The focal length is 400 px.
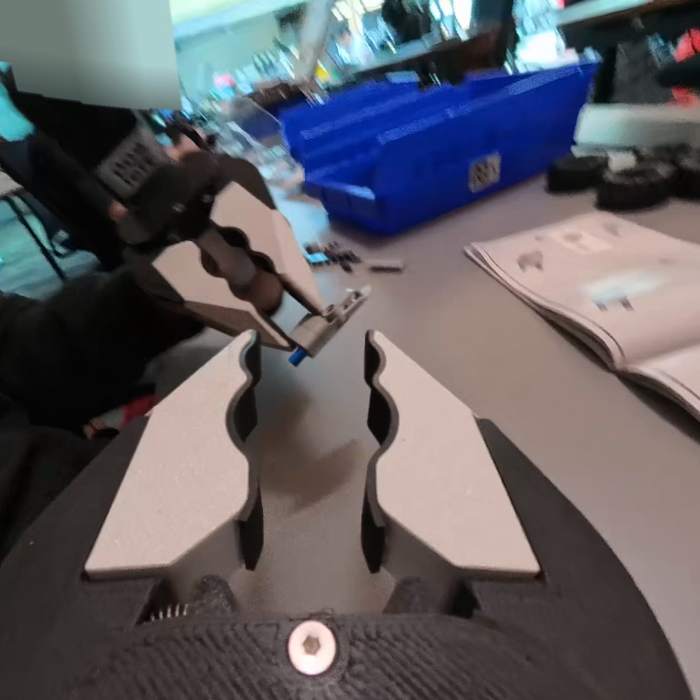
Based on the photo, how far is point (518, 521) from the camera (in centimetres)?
7.1

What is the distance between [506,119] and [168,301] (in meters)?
0.423

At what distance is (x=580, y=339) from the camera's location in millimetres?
260

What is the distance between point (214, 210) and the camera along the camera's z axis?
0.218m

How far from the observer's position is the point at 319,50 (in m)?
1.173

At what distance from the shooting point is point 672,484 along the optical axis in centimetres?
18.0

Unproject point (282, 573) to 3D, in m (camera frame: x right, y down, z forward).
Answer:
(-0.032, 0.102, 0.174)

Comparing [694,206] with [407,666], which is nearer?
[407,666]

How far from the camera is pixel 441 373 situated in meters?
0.264

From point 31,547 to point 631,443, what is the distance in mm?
230

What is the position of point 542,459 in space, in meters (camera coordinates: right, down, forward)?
(0.090, 0.054, 0.200)

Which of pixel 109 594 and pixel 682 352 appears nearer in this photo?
pixel 109 594

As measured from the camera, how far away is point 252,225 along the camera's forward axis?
0.204m

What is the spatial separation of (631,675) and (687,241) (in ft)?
1.221

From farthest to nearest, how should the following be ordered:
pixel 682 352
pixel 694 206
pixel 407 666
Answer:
pixel 694 206 → pixel 682 352 → pixel 407 666

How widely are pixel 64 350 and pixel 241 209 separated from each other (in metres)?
0.205

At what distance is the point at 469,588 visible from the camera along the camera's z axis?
6.1 centimetres
